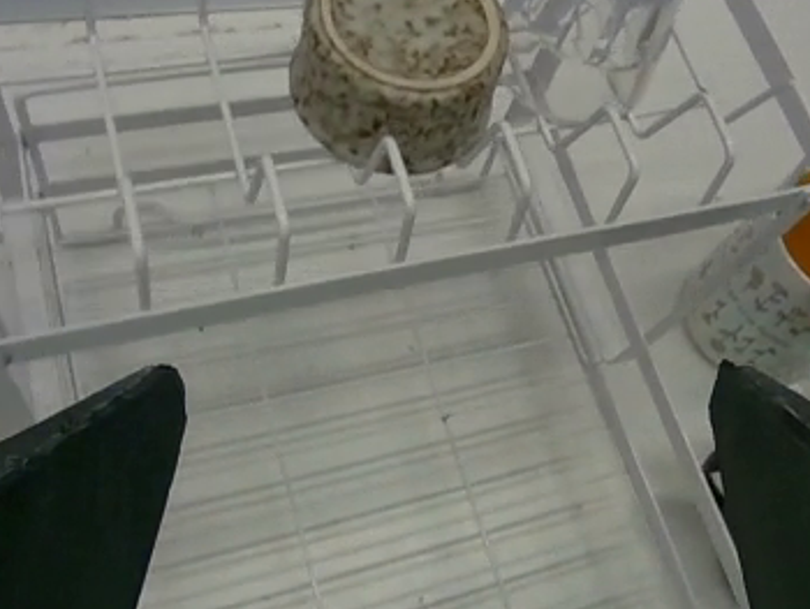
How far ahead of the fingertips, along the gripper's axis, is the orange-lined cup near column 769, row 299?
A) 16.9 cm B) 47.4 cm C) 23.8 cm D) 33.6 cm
C
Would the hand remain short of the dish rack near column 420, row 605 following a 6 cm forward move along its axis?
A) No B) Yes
B
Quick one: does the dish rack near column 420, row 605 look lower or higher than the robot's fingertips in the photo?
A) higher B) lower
B
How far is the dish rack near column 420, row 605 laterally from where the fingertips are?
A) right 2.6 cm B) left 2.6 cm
B
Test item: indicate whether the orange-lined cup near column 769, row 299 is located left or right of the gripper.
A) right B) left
A
